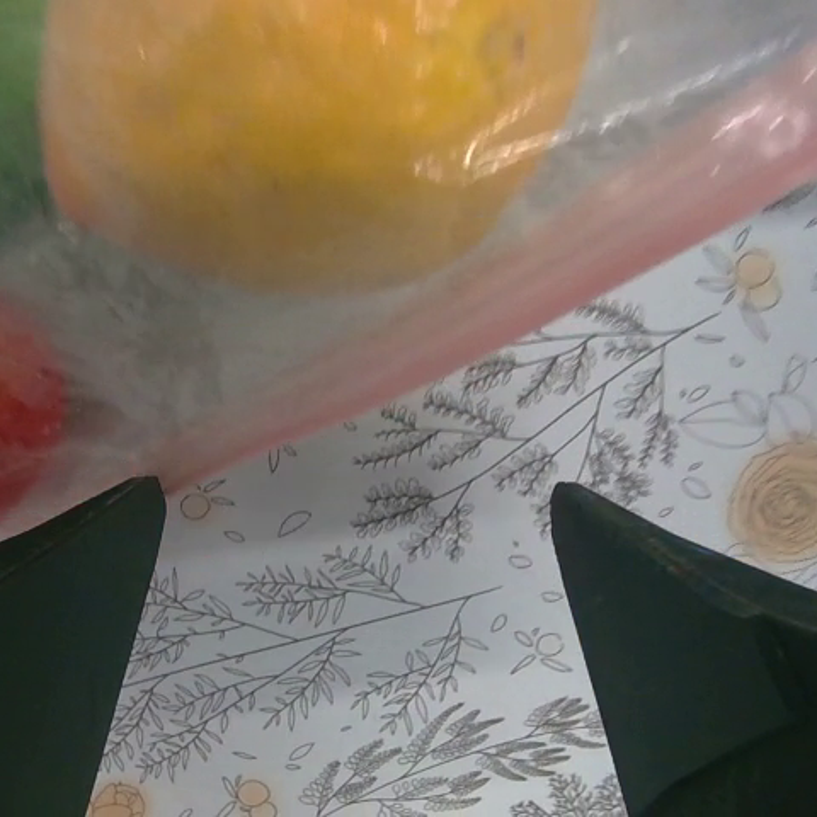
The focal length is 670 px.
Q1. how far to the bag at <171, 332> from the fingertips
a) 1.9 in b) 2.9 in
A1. b

